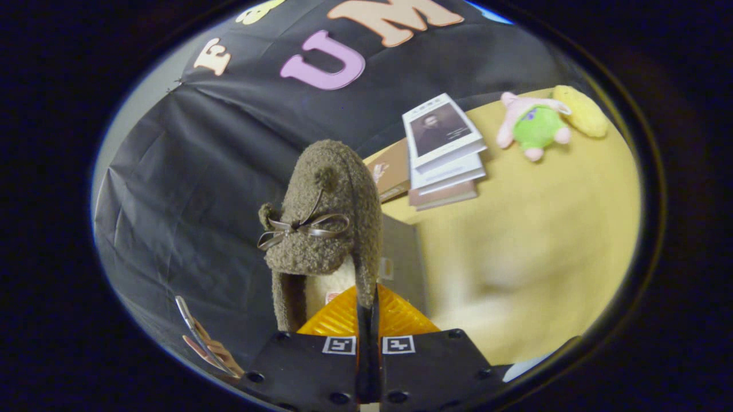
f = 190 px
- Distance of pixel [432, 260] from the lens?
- The camera is 39.4 cm from pixel [432, 260].
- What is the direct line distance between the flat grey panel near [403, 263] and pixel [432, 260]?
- It comes to 9.0 cm.
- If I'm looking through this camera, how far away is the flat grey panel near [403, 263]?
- Roughly 34.6 cm from the viewpoint.
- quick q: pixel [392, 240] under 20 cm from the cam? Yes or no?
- No.
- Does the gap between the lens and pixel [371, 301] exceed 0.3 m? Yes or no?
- No.
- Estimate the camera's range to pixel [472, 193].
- Maybe 36.6 cm.
